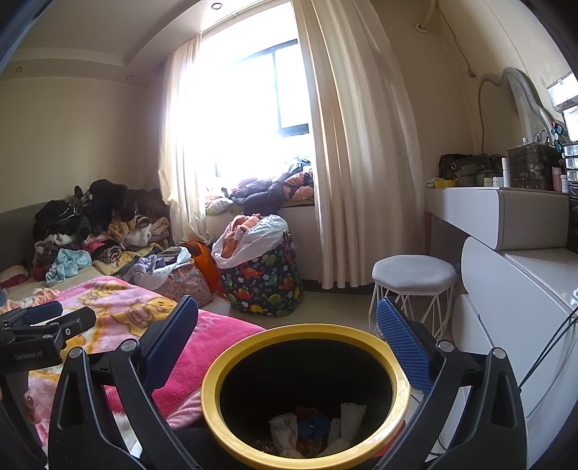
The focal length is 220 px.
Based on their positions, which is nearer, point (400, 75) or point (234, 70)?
point (400, 75)

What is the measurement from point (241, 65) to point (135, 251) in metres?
2.59

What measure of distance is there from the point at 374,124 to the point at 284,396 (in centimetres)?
135.6

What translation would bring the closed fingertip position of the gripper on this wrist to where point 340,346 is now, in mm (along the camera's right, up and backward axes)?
(88, -148, -208)

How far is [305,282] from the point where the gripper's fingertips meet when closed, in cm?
152.4

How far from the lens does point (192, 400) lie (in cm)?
23.3

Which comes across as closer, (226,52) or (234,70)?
(226,52)

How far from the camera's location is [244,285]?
1.31 m

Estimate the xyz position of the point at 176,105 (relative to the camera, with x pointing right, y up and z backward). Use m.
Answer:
(-1.107, 1.323, -1.721)

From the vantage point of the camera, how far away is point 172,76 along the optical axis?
1.63 metres

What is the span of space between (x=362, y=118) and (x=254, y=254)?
3.481 ft

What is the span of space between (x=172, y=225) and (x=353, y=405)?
2.01m

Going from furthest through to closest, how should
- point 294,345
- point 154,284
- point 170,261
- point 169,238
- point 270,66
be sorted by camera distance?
point 270,66, point 169,238, point 170,261, point 154,284, point 294,345

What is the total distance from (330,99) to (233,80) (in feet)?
6.38

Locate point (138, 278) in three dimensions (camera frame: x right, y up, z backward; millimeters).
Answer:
(-1048, -290, -1283)

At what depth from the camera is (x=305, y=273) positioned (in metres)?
1.60

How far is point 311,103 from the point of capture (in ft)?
3.99

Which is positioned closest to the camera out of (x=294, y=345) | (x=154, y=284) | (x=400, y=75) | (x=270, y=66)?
(x=294, y=345)

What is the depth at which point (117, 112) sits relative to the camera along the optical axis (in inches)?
73.49

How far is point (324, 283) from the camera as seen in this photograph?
4.635 feet

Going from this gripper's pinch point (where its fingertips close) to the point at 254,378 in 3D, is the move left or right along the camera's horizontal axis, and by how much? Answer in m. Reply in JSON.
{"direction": "left", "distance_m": 0.057}

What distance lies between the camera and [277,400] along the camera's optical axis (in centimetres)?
35.1

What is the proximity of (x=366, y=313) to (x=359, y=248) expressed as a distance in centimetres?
41.5

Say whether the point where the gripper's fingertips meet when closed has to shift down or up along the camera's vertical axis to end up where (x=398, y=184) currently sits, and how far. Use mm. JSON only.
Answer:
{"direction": "up", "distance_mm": 338}

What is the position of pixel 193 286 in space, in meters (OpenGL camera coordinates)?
(-0.698, -0.363, -1.505)

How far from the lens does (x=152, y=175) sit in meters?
2.16

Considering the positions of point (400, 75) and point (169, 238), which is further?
point (169, 238)
